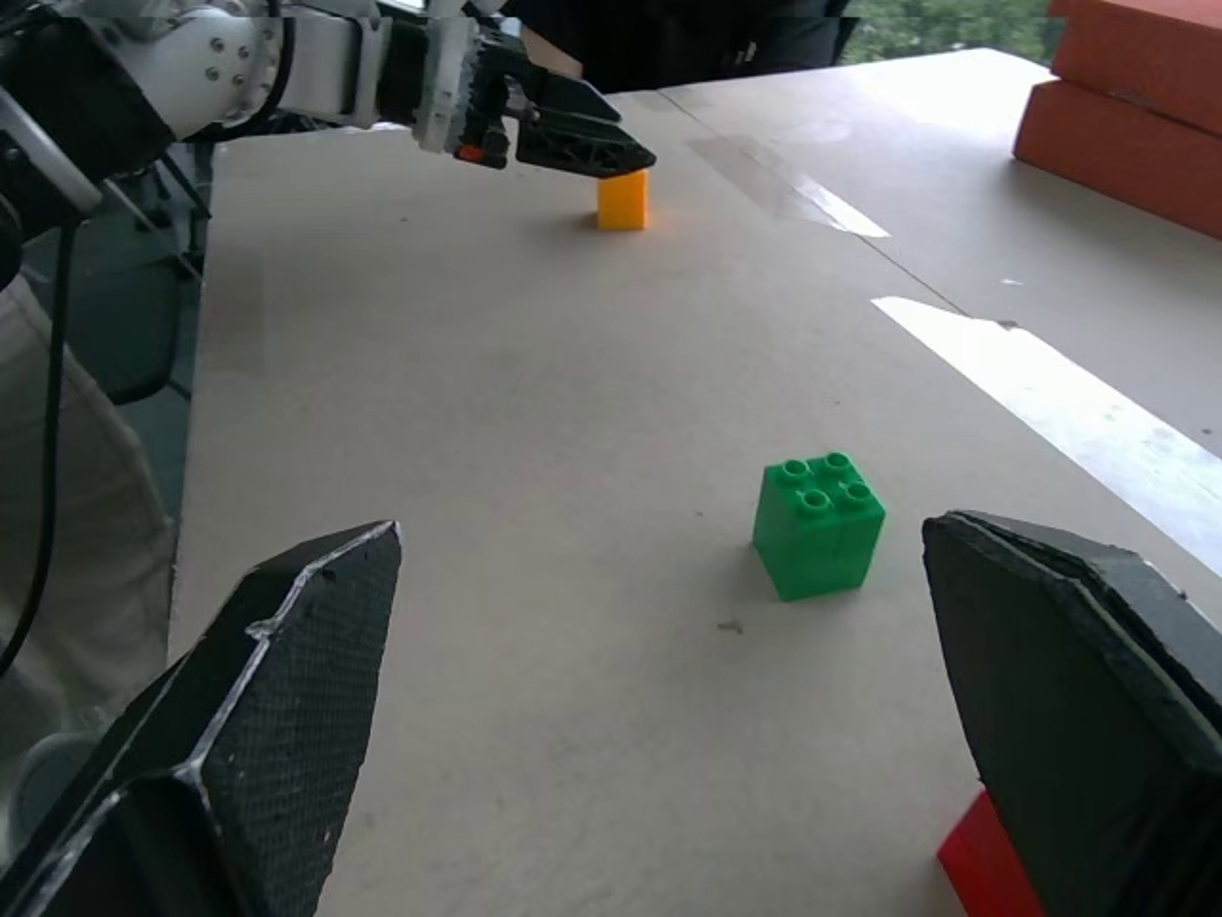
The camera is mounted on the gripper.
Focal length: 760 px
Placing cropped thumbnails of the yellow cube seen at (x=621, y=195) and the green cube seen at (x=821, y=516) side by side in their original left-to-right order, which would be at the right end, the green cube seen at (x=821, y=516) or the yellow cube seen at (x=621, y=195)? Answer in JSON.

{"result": "the green cube"}

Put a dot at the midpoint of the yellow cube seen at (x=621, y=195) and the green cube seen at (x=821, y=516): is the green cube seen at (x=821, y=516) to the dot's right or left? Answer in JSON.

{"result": "right"}

